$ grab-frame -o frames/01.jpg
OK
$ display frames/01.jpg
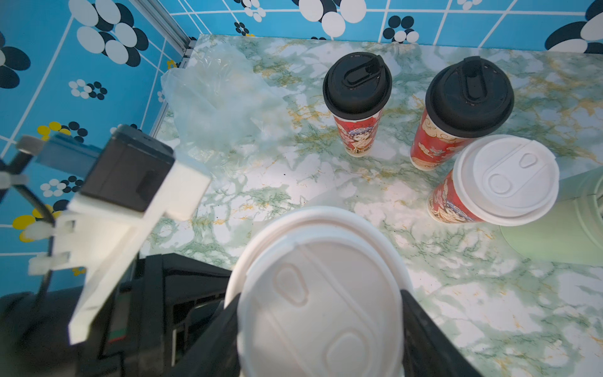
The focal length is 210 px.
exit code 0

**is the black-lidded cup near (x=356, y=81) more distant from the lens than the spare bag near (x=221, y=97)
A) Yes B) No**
B

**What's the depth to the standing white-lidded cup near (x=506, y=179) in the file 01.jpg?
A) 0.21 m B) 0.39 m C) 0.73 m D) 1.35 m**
A

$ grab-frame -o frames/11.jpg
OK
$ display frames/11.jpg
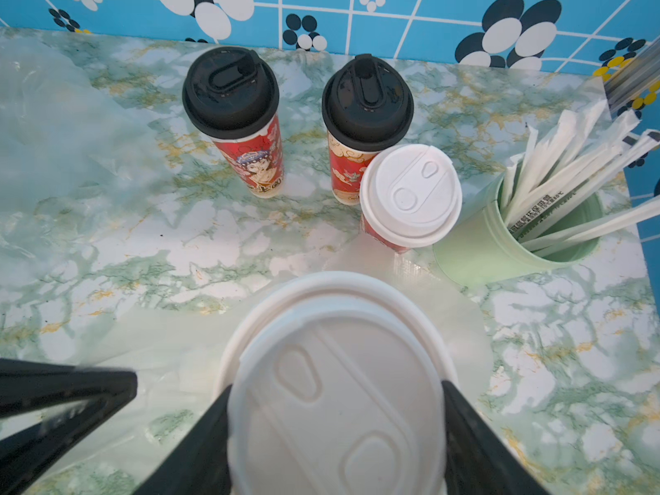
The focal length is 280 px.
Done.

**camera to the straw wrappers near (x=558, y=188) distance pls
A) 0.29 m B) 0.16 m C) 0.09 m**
A

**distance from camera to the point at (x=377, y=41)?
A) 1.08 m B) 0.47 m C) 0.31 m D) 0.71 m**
B

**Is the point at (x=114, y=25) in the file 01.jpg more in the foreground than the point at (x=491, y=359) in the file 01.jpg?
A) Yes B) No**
B

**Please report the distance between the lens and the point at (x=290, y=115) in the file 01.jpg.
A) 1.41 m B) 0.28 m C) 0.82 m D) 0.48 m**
D

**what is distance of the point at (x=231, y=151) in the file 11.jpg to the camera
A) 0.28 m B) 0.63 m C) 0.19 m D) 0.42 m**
A

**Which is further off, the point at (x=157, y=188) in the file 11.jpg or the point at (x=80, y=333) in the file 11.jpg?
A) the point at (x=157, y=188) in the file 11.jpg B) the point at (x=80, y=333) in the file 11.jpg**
A

